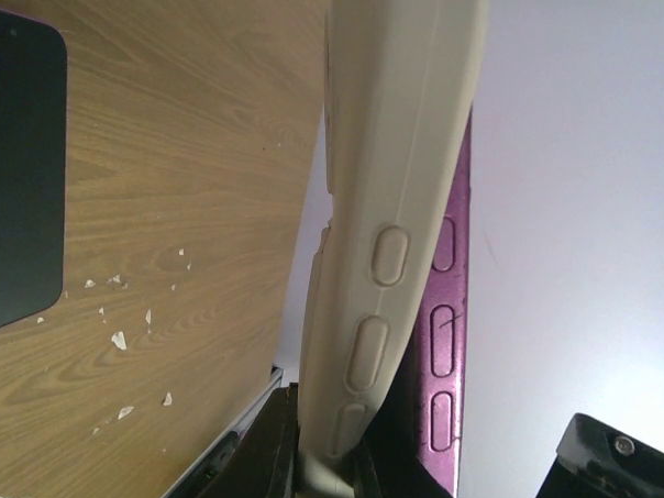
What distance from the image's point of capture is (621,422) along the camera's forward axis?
2.258ft

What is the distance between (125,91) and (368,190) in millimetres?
272

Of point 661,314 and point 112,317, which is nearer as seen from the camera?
point 112,317

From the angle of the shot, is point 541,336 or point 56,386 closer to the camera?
point 56,386

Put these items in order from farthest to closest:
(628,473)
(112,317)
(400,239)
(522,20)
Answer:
(522,20), (112,317), (628,473), (400,239)

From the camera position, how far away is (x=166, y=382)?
1.311 feet

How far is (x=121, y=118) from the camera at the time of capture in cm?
26.8

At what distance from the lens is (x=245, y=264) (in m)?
0.522

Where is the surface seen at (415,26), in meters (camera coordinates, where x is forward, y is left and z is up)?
(0.042, -0.008, 0.022)

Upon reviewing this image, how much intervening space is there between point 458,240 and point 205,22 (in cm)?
33.8

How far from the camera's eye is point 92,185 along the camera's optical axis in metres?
0.257

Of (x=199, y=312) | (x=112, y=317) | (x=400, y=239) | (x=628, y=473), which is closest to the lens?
(x=400, y=239)

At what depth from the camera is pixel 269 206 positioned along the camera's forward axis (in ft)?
1.826

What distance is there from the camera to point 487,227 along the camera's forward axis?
0.703m

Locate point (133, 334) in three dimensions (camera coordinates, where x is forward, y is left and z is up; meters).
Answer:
(0.332, 0.156, -0.067)

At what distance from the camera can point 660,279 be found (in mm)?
656

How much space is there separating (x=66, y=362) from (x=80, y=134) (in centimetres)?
14.2

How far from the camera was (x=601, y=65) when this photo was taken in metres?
0.643

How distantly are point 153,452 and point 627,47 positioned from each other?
2.639 feet

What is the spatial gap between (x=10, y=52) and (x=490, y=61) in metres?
0.658

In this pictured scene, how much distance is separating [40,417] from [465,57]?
1.022 ft

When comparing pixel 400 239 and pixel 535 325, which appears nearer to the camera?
pixel 400 239

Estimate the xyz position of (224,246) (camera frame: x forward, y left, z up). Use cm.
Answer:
(45.5, 11.3, 0.2)
